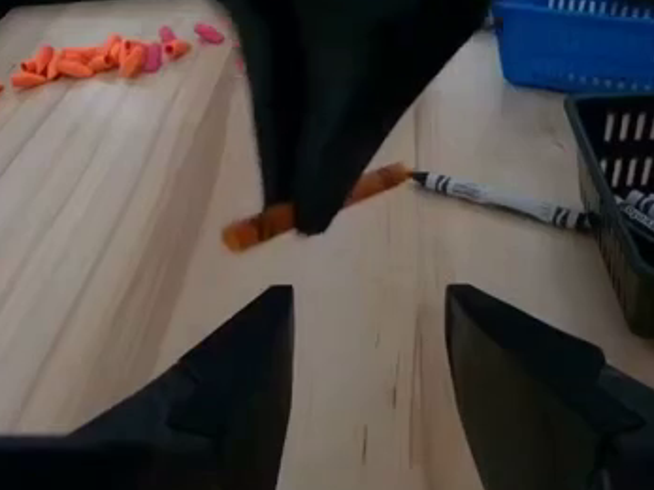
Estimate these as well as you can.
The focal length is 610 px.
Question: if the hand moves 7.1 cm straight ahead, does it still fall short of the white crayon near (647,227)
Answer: yes

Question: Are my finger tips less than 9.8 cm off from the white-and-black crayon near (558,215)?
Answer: no

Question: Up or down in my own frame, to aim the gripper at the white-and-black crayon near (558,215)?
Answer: Move the gripper down.

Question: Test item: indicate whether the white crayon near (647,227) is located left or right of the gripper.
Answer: Going by the photo, right.

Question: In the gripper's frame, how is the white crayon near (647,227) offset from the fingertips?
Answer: It's 12.9 cm right, 4.2 cm down and 15.1 cm forward.

